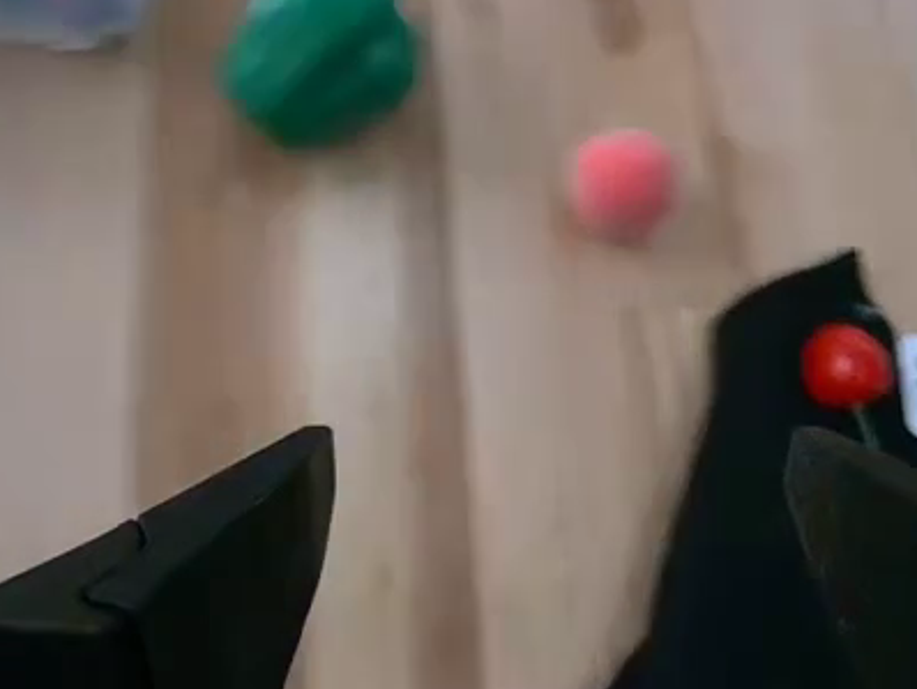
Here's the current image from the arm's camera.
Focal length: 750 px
> If you nudge a selection box from the small pink ball seen at [625, 160] to the green pepper seen at [323, 51] on this image using arrow keys, do you press right or left?
Left.
> Which side of the image, right or left, is nearer to the red ball seen at [844, 356]?
Right.
> For someone standing across from the camera and looking straight back at it, is the red ball seen at [844, 356] to the left or right of the small pink ball seen at [625, 160]?
Left.
